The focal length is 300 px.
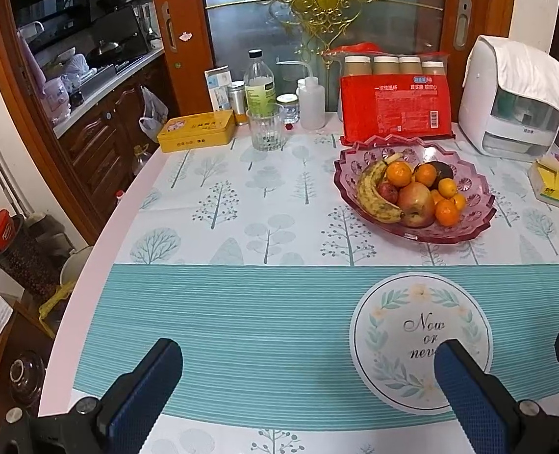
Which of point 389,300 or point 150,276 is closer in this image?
point 389,300

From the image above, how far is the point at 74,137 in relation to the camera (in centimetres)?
116.6

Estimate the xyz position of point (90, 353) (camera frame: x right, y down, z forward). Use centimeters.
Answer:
(-29.1, 18.0, 36.2)

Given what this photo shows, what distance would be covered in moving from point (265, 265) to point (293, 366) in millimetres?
158

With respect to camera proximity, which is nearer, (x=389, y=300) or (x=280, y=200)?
(x=389, y=300)

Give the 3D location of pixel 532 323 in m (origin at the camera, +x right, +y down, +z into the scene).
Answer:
(0.376, 0.135, 0.314)

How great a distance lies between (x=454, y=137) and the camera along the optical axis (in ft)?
2.144

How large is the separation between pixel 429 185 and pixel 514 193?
0.267 meters

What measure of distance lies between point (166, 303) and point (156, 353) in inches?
13.72

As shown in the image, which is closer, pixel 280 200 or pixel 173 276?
pixel 173 276

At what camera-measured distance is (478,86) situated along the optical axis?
0.532 m

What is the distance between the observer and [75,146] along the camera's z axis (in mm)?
1178

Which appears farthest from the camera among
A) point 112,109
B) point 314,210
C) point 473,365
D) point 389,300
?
point 112,109

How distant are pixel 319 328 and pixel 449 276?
21.2cm

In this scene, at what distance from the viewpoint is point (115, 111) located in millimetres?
1468

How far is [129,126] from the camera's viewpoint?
1621 millimetres

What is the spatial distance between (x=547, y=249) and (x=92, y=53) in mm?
2402

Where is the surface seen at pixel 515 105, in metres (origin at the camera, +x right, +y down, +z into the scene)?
(0.521, -0.295, 0.488)

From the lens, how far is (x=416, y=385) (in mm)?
295

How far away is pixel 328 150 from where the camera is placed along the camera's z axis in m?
0.640

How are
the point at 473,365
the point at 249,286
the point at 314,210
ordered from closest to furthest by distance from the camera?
the point at 473,365
the point at 249,286
the point at 314,210

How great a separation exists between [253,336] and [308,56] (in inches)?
27.39

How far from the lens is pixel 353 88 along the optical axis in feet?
1.844
